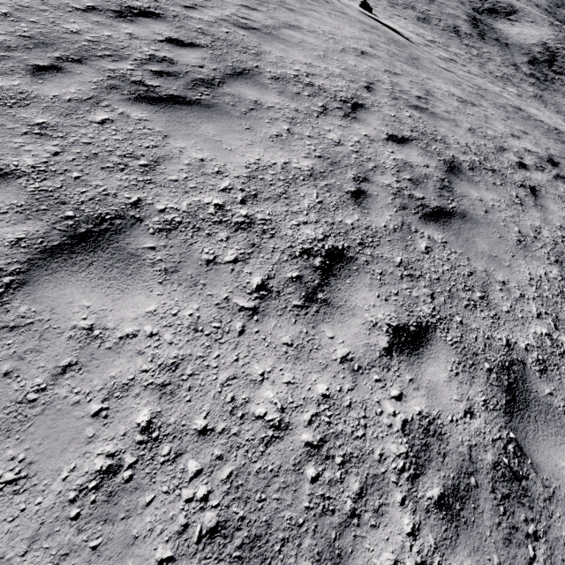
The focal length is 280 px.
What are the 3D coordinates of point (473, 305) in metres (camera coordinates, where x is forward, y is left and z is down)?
(3.26, -2.21, 0.27)

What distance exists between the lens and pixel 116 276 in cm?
221

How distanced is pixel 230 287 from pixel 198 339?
0.54m

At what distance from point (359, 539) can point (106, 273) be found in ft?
8.26

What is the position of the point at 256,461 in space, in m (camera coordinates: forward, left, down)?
(1.79, 0.16, 1.13)

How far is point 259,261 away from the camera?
268 centimetres

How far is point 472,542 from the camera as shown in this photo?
190 centimetres

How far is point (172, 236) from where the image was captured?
8.45 feet

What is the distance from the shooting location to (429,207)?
418cm

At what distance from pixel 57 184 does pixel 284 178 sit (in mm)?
2309

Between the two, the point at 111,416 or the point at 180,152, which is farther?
the point at 180,152

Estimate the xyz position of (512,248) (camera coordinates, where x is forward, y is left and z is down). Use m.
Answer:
(4.29, -3.49, -0.52)

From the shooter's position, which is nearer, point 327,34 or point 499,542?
point 499,542

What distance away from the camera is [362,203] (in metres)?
3.70

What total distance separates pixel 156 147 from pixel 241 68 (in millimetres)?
2894

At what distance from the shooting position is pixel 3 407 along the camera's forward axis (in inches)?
62.9

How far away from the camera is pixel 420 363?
2.58 meters

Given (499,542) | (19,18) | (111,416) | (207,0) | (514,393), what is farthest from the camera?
(207,0)

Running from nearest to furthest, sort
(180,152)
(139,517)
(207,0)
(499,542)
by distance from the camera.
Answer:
(139,517) < (499,542) < (180,152) < (207,0)

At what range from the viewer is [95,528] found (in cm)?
143

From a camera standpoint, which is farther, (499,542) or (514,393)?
(514,393)

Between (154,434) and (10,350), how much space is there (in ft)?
3.41

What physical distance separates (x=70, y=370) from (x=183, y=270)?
40.6 inches
